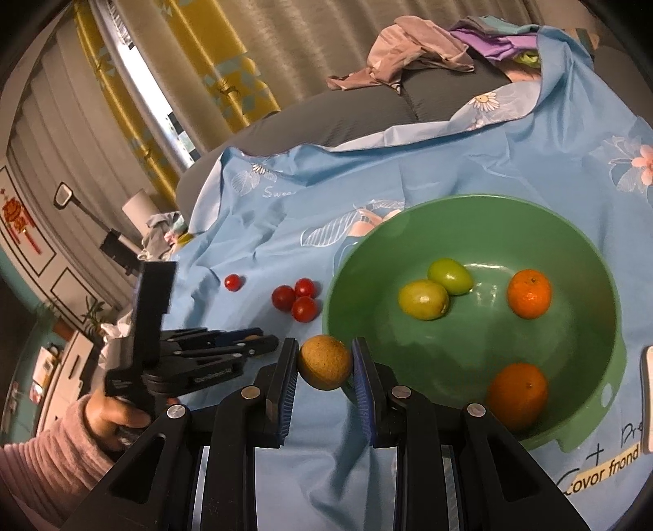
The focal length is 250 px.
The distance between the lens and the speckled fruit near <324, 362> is 10.4 centimeters.
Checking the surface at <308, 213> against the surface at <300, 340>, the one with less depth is the surface at <300, 340>.
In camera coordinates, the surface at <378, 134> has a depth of 48.5 centimeters.
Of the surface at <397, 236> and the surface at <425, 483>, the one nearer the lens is the surface at <425, 483>.
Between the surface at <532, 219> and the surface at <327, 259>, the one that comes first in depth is the surface at <532, 219>.
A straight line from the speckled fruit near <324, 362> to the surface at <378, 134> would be 53.7 centimeters long.
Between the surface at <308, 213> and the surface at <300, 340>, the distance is 27.7 centimeters.
